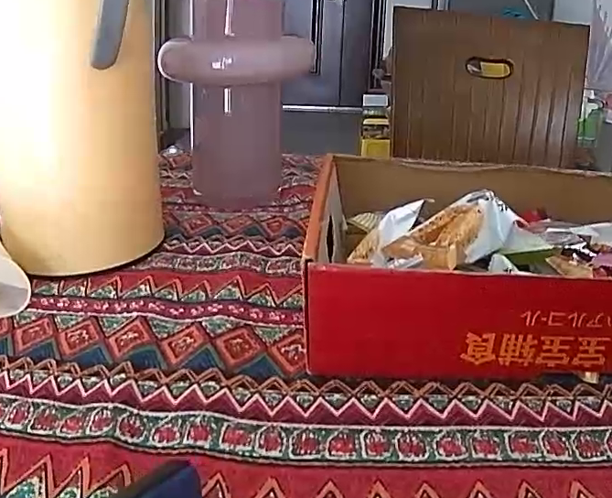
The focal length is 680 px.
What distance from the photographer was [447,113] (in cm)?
132.6

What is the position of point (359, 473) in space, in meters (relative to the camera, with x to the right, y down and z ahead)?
(0.024, 0.105, 0.307)

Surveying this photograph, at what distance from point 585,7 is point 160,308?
2592 millimetres

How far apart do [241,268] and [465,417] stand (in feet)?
0.747

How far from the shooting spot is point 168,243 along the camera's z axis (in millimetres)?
570

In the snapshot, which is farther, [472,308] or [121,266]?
[121,266]

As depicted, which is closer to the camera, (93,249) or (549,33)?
(93,249)

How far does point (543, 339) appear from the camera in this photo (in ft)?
1.181

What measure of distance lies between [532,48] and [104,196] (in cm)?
104.6

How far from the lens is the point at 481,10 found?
303.9 centimetres

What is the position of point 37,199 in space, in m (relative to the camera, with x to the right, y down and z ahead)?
(-0.204, -0.039, 0.487)

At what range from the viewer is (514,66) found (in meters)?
1.290

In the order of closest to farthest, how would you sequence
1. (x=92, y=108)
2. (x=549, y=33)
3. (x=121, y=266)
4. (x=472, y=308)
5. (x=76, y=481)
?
(x=76, y=481) < (x=472, y=308) < (x=92, y=108) < (x=121, y=266) < (x=549, y=33)

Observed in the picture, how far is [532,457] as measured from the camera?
31.3cm

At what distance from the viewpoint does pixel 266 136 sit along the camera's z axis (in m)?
0.645

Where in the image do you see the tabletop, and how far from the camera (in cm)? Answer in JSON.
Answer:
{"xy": [429, 449], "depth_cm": 32.2}

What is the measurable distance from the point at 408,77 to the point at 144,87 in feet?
2.960

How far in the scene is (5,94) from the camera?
0.464 meters
